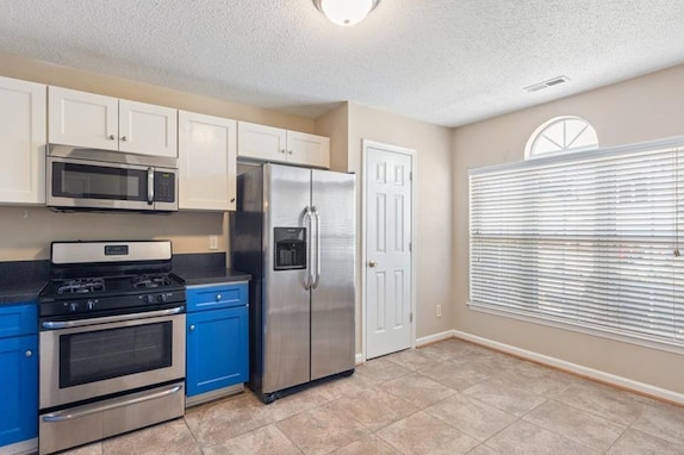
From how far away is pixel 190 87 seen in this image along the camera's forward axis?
2.98m

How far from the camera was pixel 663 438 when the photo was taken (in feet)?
7.31

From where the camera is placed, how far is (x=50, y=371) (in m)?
1.97

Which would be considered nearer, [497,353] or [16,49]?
[16,49]

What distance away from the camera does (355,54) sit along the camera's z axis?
2.47m

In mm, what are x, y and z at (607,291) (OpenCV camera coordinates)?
(2266, 549, 3060)

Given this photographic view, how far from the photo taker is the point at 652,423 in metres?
2.41

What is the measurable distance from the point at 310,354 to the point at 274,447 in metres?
0.84

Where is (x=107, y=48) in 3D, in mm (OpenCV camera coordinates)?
(-1585, -1210, 2326)

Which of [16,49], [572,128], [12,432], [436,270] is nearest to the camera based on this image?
[12,432]

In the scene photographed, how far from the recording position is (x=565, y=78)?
9.48 feet

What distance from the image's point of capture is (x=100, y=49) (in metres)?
2.34

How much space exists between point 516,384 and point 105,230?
3.62 m

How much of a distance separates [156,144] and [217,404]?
202 centimetres

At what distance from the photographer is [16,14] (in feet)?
6.44

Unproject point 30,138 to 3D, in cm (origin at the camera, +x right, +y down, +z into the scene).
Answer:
(-201, -57, 218)

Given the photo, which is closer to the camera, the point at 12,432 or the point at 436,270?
the point at 12,432

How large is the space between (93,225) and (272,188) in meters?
1.43

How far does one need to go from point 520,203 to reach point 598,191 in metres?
0.69

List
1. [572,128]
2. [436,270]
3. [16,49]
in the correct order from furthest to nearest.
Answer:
[436,270] → [572,128] → [16,49]

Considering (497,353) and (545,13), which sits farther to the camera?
(497,353)

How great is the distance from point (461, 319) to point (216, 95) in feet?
11.9

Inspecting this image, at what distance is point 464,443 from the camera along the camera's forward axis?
2155 mm
